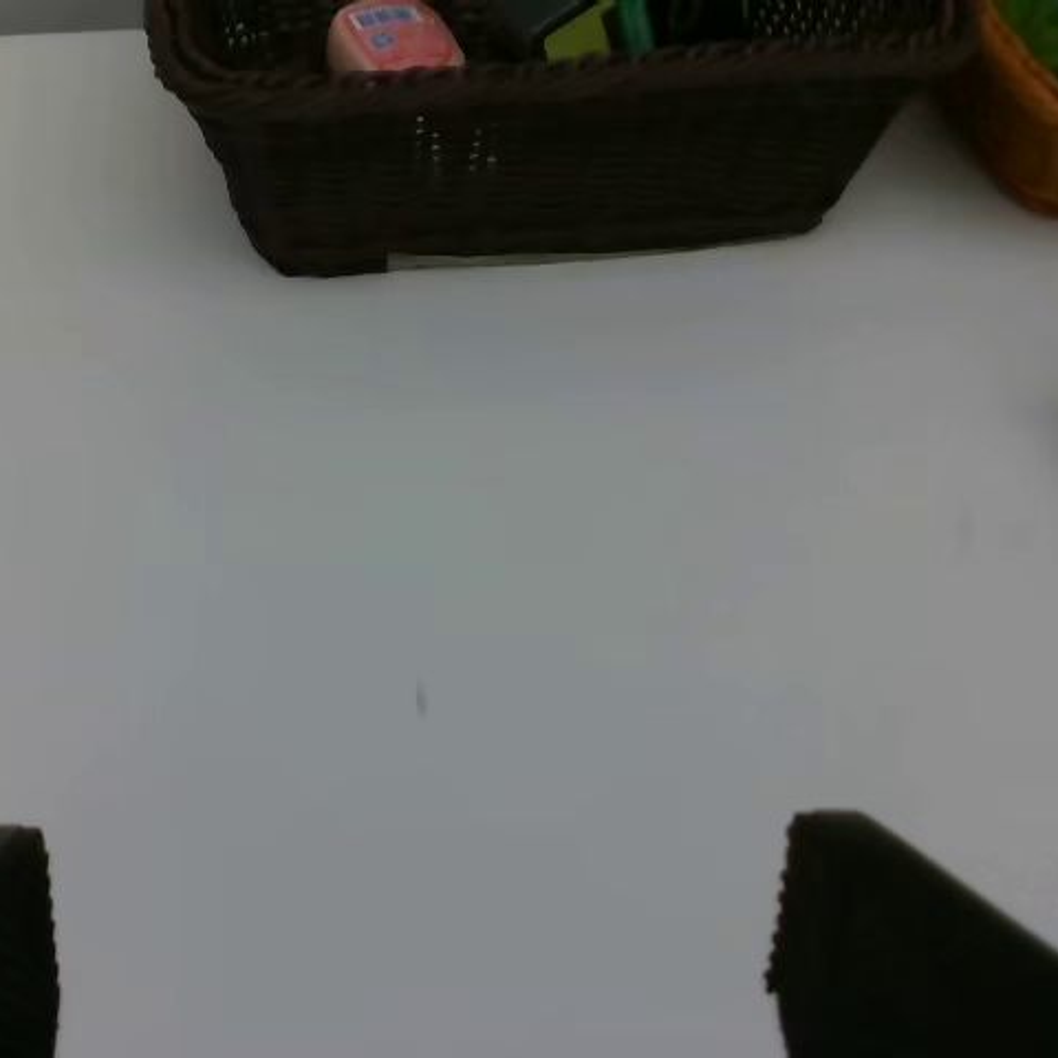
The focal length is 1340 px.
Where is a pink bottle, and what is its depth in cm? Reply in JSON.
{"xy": [386, 38], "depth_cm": 55.6}
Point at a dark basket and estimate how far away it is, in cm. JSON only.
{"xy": [543, 168], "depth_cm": 50.8}
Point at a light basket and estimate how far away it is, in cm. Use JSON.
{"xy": [1030, 113], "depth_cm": 54.4}
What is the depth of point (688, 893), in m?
0.394
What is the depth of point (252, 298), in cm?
54.1
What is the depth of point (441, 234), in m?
0.537
